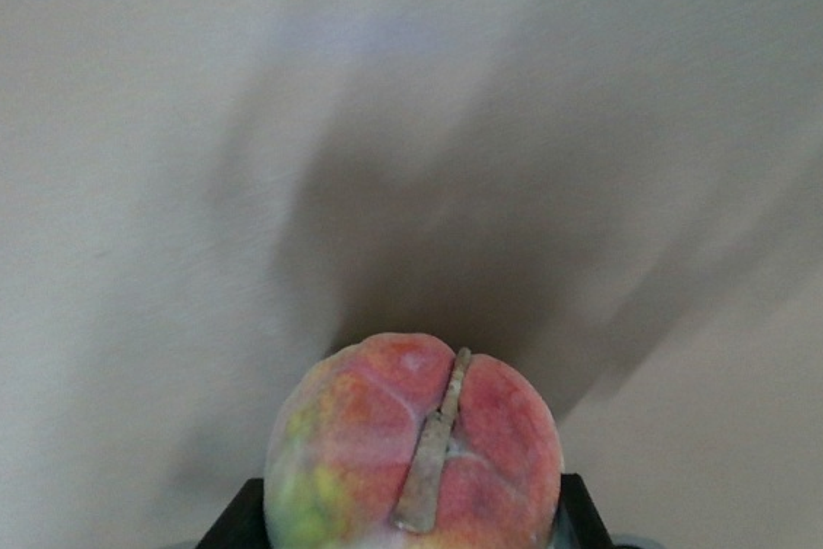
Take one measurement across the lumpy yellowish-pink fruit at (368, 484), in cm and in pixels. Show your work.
True span ~ 6.7 cm
Endpoints: (265, 484), (558, 484)
Span in the image = 558 - 265 = 293 px
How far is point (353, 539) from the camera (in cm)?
11.3
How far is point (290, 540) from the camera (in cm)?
11.8
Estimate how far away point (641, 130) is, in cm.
14.1
